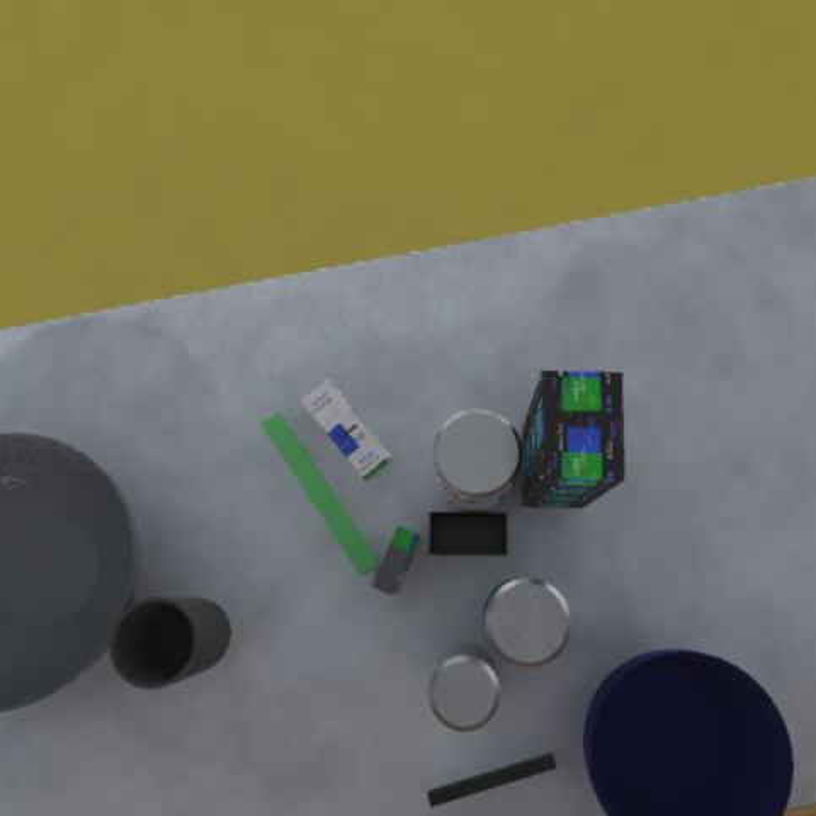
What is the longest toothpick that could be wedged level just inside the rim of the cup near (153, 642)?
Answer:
About 63 mm.
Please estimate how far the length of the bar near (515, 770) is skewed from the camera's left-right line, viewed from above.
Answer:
About 15 deg.
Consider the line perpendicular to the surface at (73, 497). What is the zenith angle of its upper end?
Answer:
About 30 deg.
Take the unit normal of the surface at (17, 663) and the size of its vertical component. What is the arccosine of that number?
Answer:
About 35 deg.
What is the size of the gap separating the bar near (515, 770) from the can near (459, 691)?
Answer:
About 57 mm.
